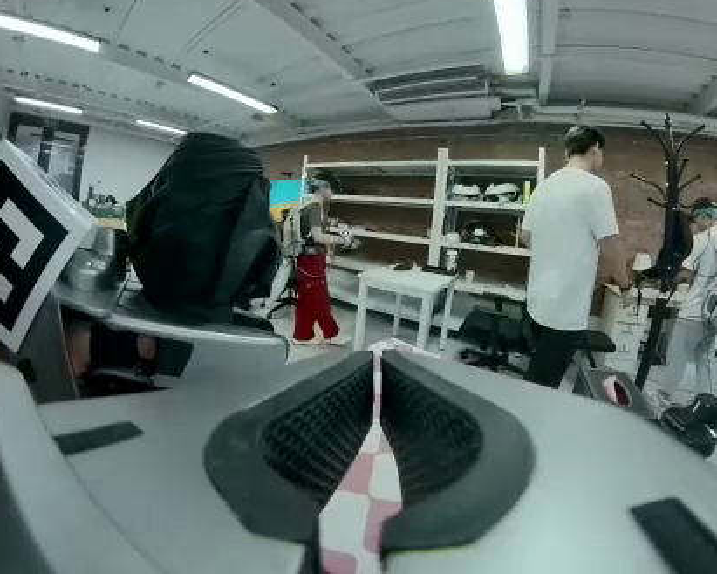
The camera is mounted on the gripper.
The spot at pixel (557, 103) has a depth from the camera of 1.98 meters.
The camera sees the spot at pixel (412, 4) at a depth of 1.26 meters.
The distance from the camera to the spot at pixel (192, 54) is 2.05 meters.
